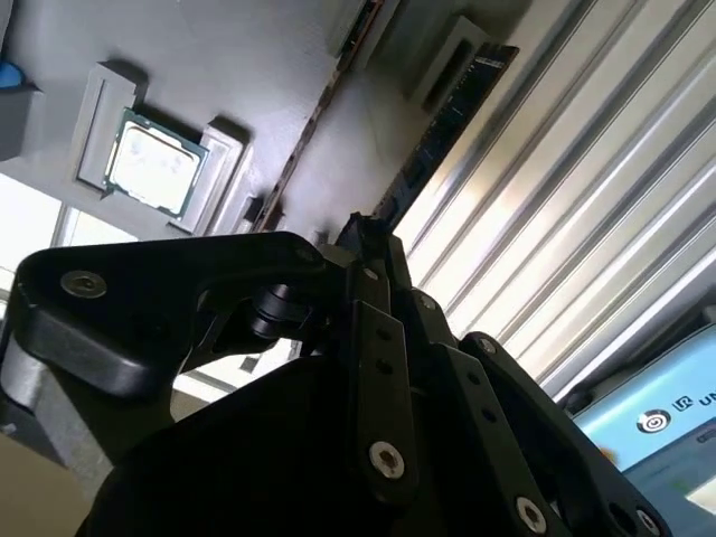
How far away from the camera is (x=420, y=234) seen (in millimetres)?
226

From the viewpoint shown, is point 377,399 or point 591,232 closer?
point 377,399

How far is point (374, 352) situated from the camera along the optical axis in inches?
3.32

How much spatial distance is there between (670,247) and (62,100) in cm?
29.9

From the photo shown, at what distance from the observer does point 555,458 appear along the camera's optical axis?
0.088m

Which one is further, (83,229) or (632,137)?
(83,229)

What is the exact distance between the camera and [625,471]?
0.268 metres

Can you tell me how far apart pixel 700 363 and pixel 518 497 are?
222 millimetres

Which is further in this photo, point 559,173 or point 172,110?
point 559,173

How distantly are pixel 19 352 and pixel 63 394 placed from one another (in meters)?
0.011

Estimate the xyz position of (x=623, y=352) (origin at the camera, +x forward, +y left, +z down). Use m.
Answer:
(0.261, -0.159, 0.051)

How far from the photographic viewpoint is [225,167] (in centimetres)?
19.5

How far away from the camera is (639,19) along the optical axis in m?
0.179

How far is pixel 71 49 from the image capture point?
0.586 ft

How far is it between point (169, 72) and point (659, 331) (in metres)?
0.288

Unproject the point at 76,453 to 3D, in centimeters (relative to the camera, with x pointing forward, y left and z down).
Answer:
(6.4, 4.1, 2.7)

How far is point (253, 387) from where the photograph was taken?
0.078 m
